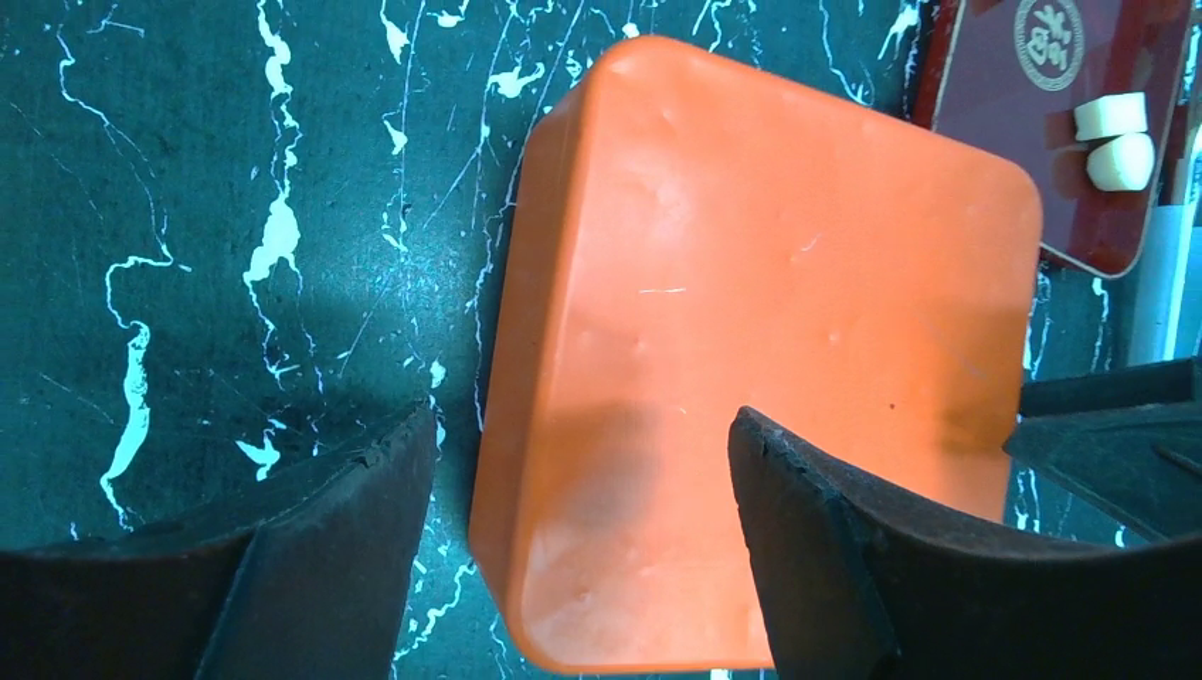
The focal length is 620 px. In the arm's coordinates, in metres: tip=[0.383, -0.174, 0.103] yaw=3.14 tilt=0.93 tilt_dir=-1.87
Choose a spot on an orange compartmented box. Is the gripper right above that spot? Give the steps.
Orange compartmented box: pixel (783, 269)
Going straight down, the gripper lands at: (556, 410)
Gap right in the picture ≈ 0.073 m
Gap up in the picture ≈ 0.041 m
Picture right, in the arm's axes = (cos(yaw), sin(yaw)) = (cos(3.14), sin(3.14)) = (-1.000, 0.002)
Picture up, in the arm's axes = (-sin(yaw), cos(yaw)) = (-0.002, -1.000)
Move = gap right × picture right + gap up × picture up = 0.073 × (-1.000, 0.002) + 0.041 × (-0.002, -1.000) = (-0.073, -0.041) m
New position = tip + move = (0.383, -0.174) + (-0.073, -0.041) = (0.310, -0.215) m
Distance to move = √((-0.073)² + (-0.041)²) = 0.084 m
Lined up (within 0.02 m)? 0.084 ≥ 0.02, so no
